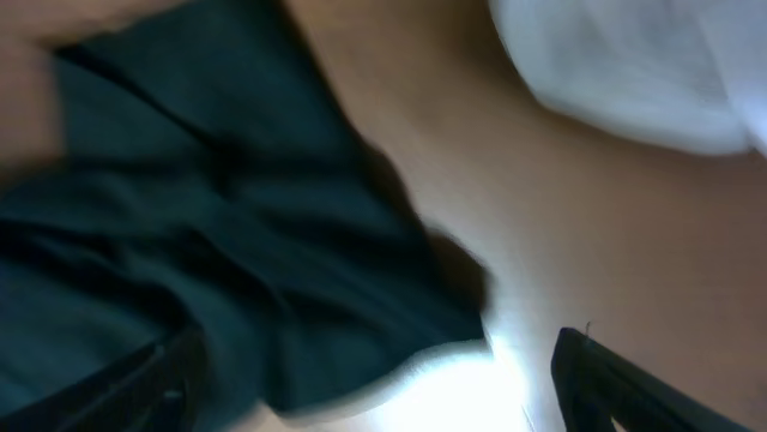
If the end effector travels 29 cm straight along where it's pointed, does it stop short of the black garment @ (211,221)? No.
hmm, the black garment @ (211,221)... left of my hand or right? Left.
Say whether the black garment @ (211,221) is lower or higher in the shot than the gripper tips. Higher.
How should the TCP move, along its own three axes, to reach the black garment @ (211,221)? Left: 9.6 cm; down: 2.4 cm; forward: 12.5 cm.
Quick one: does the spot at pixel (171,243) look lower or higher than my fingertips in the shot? Higher.
